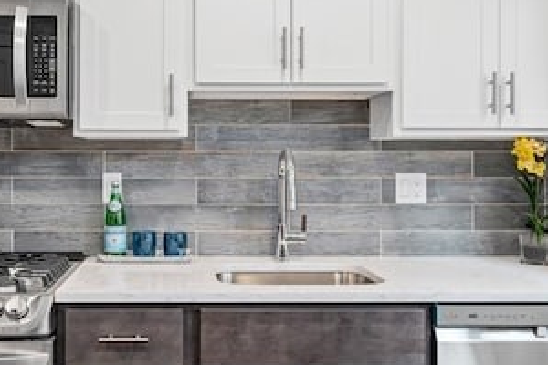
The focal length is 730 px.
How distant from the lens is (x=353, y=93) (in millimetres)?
2612

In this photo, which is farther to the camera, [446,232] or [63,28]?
[446,232]

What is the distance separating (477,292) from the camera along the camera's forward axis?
7.17 feet

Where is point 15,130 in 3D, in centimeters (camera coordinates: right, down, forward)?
(-98, -20, 266)

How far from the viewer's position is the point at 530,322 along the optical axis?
2.19 metres

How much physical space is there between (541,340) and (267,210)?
1040 millimetres

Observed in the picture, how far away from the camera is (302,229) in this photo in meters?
2.79

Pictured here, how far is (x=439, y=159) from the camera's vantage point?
9.41 ft

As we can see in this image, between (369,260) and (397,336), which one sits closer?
(397,336)

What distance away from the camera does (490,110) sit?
8.37 feet

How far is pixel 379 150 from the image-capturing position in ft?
9.28

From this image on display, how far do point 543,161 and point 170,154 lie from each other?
1.40m

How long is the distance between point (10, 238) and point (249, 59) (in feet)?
3.73

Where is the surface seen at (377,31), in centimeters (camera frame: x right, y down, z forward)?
(34, -51, 249)

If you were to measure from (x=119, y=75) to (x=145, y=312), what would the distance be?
81 cm

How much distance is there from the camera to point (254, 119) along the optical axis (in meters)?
2.77

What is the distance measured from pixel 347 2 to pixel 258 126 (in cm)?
59

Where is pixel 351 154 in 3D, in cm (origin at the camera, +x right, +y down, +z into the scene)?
(29, -11, 282)

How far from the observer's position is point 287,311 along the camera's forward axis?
7.03 ft

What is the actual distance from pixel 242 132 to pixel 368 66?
1.82 feet

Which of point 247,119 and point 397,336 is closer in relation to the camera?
point 397,336
